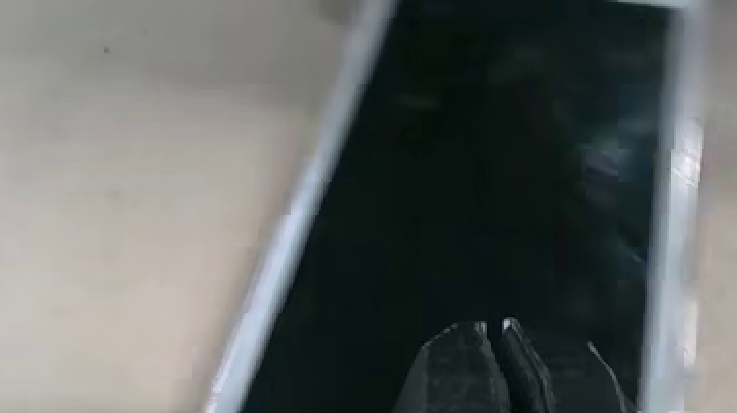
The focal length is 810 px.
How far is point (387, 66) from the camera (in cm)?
14.1
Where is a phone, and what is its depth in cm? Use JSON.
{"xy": [537, 150], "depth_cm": 12.9}
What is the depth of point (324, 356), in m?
0.11
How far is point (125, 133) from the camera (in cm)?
14.1
